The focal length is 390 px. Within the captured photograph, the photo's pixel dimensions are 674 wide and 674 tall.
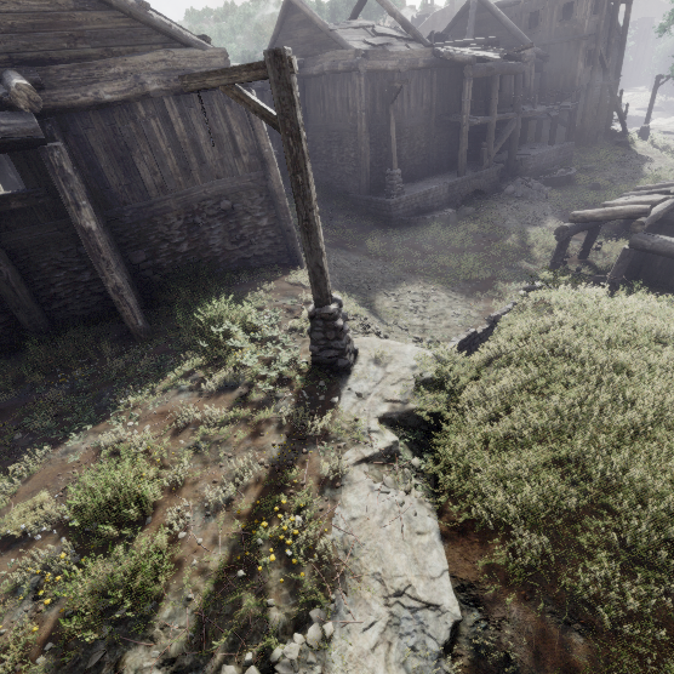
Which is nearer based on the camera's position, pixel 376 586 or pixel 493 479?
pixel 376 586

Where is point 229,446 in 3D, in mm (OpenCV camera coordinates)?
(-1592, 1651, 5849)

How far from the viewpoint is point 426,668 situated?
3.57m

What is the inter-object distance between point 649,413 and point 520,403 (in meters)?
1.50

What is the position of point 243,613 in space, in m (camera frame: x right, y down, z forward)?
(-0.93, 2.78, 3.86)

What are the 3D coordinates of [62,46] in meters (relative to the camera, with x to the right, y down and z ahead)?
(-5.70, -6.04, 8.60)

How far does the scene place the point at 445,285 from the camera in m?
14.7

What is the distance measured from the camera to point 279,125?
5381mm

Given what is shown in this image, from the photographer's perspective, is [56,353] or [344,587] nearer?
[344,587]

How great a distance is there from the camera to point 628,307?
6.60 m

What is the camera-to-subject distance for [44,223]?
30.6 feet

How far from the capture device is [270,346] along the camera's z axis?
305 inches

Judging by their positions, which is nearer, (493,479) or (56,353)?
(493,479)

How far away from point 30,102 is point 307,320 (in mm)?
6107

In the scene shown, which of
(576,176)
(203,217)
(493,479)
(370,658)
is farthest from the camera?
(576,176)

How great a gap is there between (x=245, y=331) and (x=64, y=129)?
235 inches

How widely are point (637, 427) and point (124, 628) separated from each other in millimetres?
6080

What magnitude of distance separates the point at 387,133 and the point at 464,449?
16654 mm

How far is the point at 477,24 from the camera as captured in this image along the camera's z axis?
2613 cm

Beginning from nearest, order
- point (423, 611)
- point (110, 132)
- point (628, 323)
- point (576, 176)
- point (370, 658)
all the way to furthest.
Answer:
point (370, 658) < point (423, 611) < point (628, 323) < point (110, 132) < point (576, 176)

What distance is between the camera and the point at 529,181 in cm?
2265

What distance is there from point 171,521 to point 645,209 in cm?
1546

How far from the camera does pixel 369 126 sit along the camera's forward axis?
1903 cm
